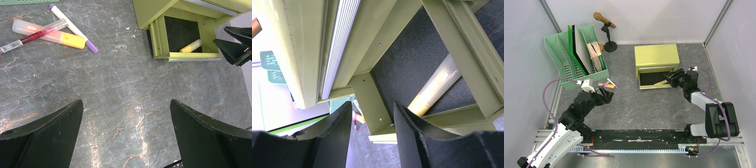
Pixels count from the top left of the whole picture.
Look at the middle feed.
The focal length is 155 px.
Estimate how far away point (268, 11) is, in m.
0.077
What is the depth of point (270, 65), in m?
0.534
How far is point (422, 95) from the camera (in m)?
0.198
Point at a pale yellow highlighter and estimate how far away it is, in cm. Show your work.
Position in the image: (434, 87)
Opposite edges: (428, 80), (444, 93)
Apparent size = √((444 - 428)² + (93 - 80)²) = 21 px
Physical size ≈ 2.3 cm
Depth = focal length × physical size / apparent size = 155 × 2.3 / 21 = 17.0 cm
